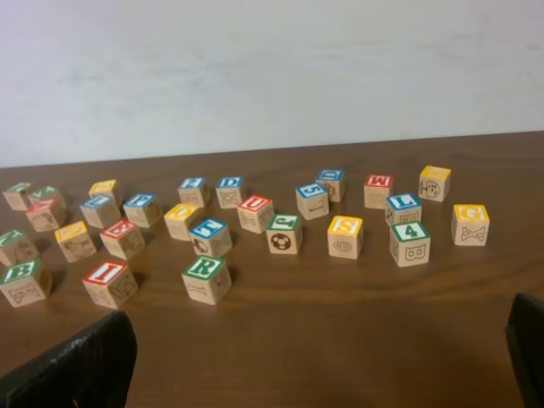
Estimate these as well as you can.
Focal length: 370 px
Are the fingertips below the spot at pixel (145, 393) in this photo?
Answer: No.
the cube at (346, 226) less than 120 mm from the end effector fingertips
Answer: No.
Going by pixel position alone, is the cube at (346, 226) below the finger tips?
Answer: No.
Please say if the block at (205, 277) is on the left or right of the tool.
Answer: left
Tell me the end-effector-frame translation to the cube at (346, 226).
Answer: Right 33 mm / down 101 mm / forward 249 mm.
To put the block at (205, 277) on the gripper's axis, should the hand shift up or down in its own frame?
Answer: Down.
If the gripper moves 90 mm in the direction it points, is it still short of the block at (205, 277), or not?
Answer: Yes.
